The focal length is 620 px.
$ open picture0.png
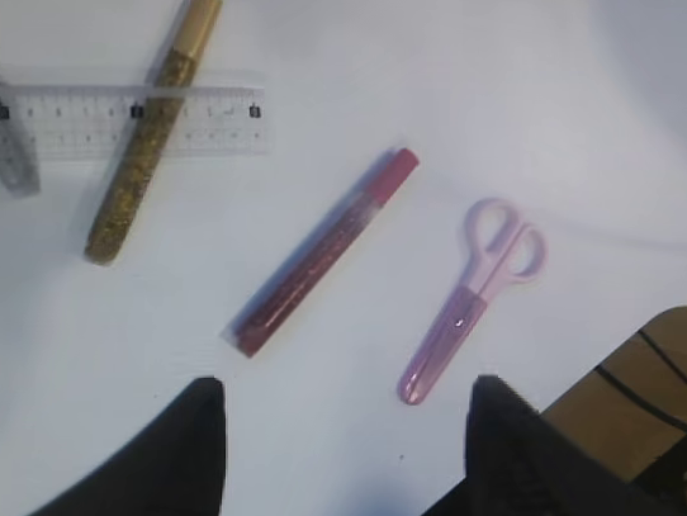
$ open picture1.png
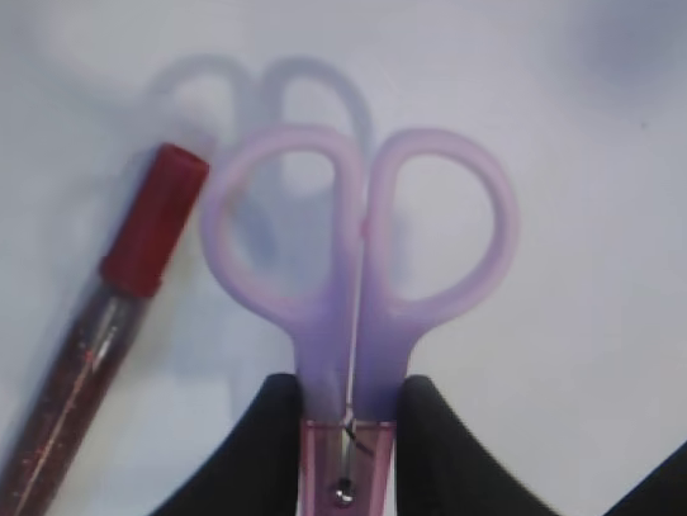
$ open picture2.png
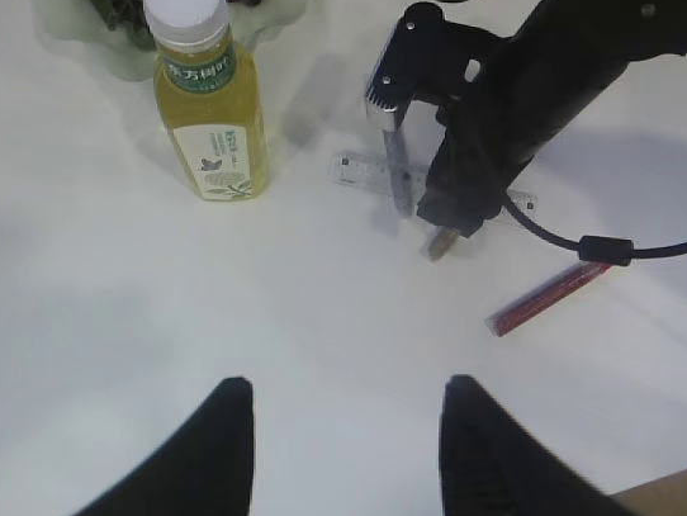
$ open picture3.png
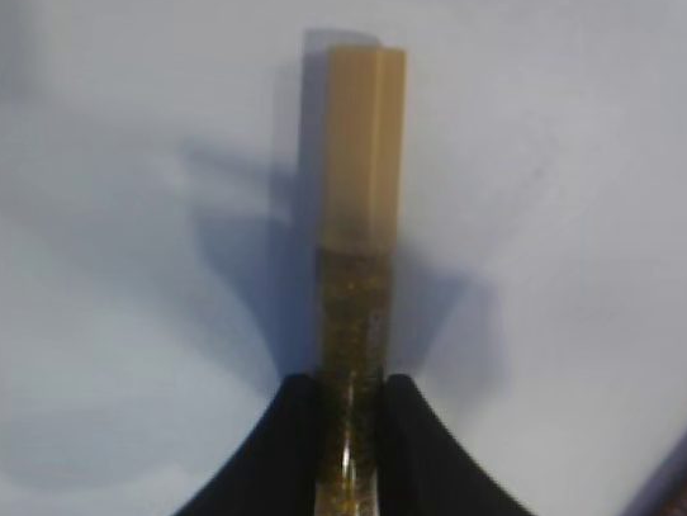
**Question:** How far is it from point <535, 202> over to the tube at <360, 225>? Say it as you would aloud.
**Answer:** three centimetres

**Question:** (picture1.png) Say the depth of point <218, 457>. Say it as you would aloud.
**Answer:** nine centimetres

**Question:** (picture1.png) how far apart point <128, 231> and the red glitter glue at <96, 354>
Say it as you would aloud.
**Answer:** three centimetres

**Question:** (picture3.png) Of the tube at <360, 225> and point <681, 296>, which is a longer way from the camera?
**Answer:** point <681, 296>

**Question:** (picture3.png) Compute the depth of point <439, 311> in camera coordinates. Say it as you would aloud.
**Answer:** twelve centimetres

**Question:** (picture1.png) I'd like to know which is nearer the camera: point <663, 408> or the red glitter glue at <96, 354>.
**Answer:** the red glitter glue at <96, 354>

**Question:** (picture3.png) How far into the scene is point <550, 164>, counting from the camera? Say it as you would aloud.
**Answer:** eleven centimetres

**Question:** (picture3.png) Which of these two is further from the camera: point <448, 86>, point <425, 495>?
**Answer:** point <448, 86>

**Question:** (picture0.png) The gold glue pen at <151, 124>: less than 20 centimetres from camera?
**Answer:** no

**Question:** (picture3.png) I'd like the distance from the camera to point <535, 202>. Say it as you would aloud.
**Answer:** eleven centimetres

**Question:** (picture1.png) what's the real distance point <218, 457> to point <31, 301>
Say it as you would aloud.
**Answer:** eight centimetres

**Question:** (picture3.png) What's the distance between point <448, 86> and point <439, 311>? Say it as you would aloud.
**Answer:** four centimetres

